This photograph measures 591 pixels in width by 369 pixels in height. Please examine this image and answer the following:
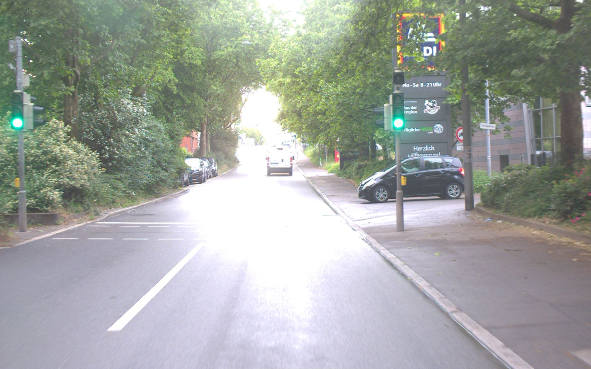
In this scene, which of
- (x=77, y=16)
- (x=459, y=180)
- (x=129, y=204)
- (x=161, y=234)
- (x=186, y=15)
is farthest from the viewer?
(x=186, y=15)

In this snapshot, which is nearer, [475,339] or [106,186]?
[475,339]

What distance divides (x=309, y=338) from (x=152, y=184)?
1141 inches

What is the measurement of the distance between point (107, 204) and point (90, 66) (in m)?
5.55

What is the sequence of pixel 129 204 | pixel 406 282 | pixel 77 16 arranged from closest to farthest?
1. pixel 406 282
2. pixel 77 16
3. pixel 129 204

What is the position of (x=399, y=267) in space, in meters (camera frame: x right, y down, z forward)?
(1.58, 1.29, 15.73)

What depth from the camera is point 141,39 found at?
40.6 m

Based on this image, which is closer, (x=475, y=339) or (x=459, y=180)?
(x=475, y=339)

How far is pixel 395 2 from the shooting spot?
86.6ft

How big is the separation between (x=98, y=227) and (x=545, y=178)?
10294mm

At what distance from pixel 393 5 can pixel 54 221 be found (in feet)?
33.3

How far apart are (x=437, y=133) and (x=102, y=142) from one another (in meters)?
15.4

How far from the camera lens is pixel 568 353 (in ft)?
27.9

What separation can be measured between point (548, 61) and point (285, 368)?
17.5 metres

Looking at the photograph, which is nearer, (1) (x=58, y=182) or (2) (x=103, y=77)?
(1) (x=58, y=182)

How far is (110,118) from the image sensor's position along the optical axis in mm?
34392

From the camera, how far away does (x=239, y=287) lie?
43.5 feet

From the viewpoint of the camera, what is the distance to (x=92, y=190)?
30132mm

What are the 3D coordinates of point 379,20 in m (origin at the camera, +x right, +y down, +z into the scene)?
(2.21, -4.10, 27.07)

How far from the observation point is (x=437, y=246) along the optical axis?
18.9m

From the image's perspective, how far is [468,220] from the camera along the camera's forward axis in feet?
83.4

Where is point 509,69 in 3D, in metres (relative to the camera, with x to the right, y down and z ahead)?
(4.96, -2.53, 24.18)

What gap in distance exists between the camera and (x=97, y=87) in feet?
115
